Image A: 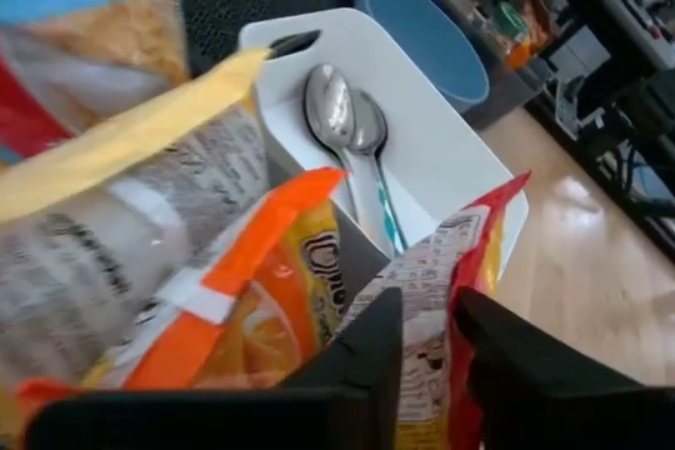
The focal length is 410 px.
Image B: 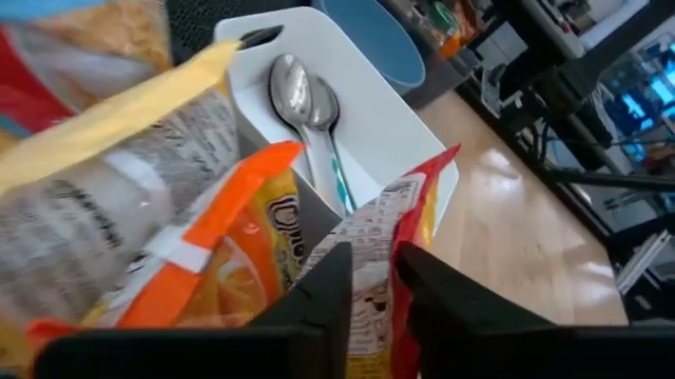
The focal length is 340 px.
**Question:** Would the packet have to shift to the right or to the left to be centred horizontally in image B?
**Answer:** right

